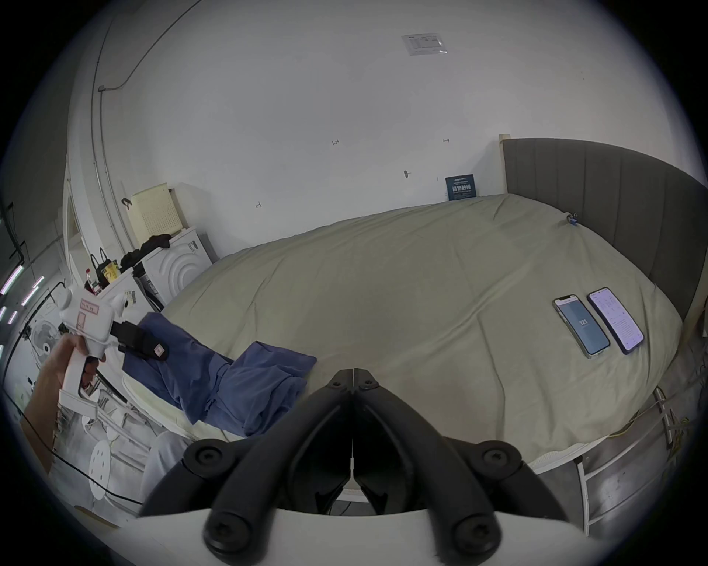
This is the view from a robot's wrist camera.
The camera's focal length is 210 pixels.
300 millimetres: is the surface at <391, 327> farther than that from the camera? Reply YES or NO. YES
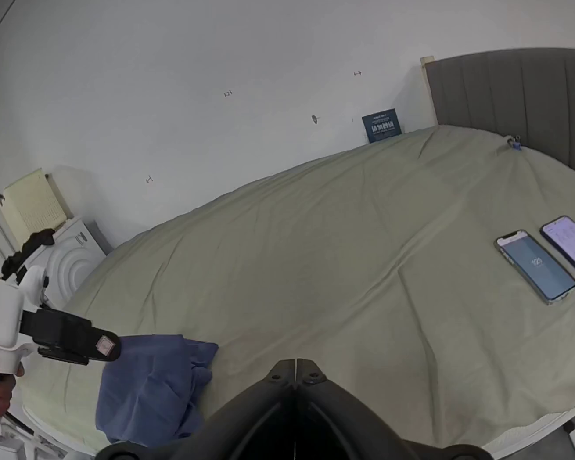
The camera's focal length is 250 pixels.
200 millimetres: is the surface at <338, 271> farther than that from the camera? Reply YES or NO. YES
